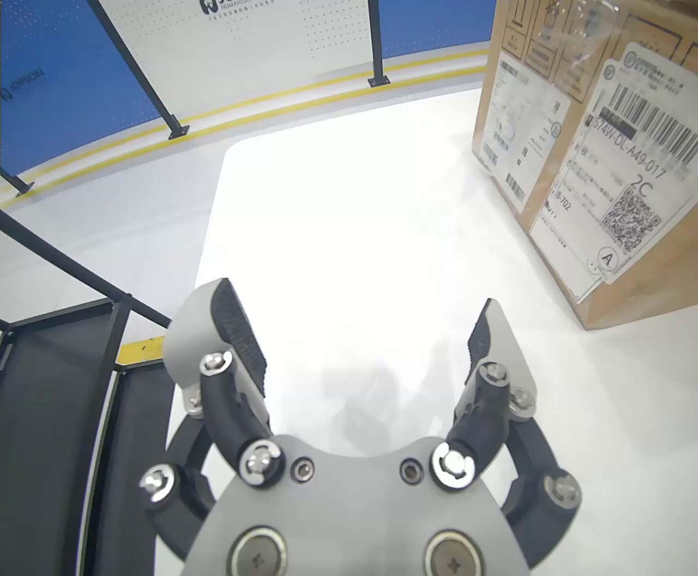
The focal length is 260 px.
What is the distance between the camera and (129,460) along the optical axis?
576 millimetres

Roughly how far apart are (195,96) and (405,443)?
7.838ft

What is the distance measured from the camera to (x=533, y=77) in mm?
181

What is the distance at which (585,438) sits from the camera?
149 millimetres

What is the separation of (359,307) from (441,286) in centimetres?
7.2

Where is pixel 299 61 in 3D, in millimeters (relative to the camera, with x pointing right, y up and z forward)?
(-383, 1496, 1651)

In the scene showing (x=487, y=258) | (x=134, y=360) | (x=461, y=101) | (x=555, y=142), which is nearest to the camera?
(x=555, y=142)

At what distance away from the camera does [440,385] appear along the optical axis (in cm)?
18.0

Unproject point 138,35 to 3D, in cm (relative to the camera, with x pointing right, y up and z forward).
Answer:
(-127.9, 147.0, 135.1)

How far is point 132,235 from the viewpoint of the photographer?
1.224 meters

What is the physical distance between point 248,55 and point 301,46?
0.346 metres

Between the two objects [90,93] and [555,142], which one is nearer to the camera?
[555,142]

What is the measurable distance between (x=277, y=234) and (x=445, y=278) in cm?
17.7

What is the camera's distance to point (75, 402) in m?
0.395

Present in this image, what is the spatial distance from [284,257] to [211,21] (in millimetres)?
2042

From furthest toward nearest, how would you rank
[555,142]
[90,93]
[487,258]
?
[90,93] > [487,258] > [555,142]

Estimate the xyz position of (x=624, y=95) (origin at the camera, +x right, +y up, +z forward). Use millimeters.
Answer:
(139, 100, 118)

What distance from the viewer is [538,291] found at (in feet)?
0.672

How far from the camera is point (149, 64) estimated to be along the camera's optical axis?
1.489m

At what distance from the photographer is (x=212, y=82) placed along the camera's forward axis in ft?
5.451

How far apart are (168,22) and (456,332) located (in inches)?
88.82

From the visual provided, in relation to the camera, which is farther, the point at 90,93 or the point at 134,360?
the point at 90,93
